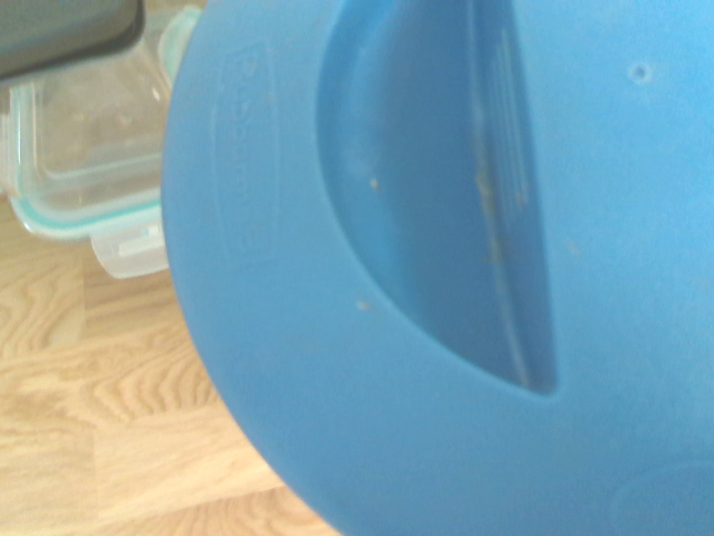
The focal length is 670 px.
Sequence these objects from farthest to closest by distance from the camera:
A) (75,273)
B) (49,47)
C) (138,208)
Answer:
(75,273) → (138,208) → (49,47)

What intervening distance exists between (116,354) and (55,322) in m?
0.043

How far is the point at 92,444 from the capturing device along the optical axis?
362mm

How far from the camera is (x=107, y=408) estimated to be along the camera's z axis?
369mm

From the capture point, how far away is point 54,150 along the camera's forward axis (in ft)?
1.167

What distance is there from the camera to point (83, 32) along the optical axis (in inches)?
9.46

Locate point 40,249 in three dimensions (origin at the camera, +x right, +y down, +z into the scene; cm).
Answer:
(-18.9, -0.7, 40.7)

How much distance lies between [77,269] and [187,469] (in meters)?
0.136

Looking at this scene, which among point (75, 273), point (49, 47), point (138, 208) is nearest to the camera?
point (49, 47)

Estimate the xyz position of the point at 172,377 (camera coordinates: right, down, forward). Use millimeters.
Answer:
(-102, 63, 372)

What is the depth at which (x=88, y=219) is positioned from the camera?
0.332m

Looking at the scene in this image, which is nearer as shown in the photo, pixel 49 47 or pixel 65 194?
pixel 49 47

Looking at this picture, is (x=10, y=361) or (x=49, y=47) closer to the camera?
(x=49, y=47)

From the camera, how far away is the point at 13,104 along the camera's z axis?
35.6 centimetres

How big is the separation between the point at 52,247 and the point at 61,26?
0.660 feet

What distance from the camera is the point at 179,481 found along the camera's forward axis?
35.2 cm

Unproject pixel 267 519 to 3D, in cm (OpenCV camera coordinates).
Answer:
(-4.6, 12.9, 34.2)

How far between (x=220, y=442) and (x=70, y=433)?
82mm

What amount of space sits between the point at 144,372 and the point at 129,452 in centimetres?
4.3

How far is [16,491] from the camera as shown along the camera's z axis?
0.356m

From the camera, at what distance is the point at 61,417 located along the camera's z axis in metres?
0.369

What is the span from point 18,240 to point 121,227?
117 mm
